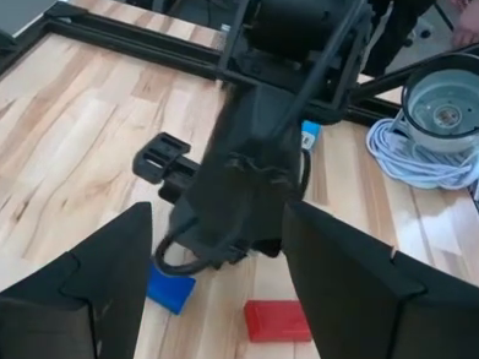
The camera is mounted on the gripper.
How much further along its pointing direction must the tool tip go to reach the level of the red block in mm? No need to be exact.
200 millimeters
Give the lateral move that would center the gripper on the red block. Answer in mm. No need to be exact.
right 73 millimeters
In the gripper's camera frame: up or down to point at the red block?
down
